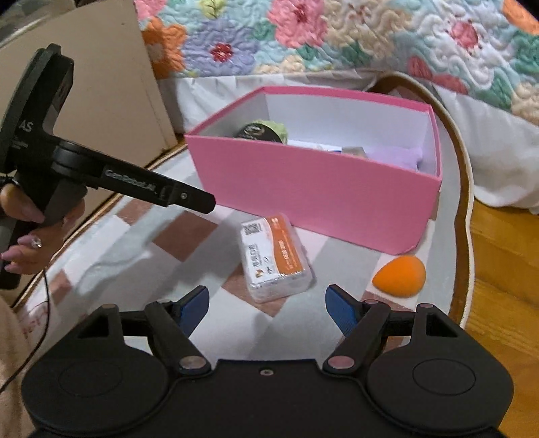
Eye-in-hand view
### Packing a shelf left to right in the order shown in the photo, does the orange egg-shaped sponge go in before or after the orange-white packet near [273, 256]?
After.

### From the camera, which is not to the left of the other, the orange egg-shaped sponge or the orange-white packet near [273, 256]?
The orange egg-shaped sponge.

